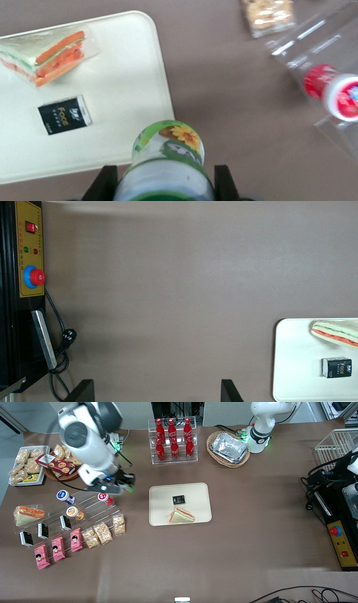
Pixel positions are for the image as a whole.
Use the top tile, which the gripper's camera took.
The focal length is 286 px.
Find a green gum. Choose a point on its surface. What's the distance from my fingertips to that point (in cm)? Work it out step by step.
Where the fingertips would meet: pixel (167, 175), depth ≈ 15.5 cm
Green gum: pixel (164, 197), depth ≈ 12.1 cm
Forward = object depth − fingertip depth = 12.1 − 15.5 = -3.4 cm
Right of the fingertips ≈ 0.1 cm
Down from the fingertips ≈ -0.3 cm
Total distance = √(forward² + right² + down²) = √((-3.4)² + 0.1² + (-0.3)²) = 3.4 cm
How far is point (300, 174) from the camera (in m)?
0.540
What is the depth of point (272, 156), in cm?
53.1
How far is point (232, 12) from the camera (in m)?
0.469
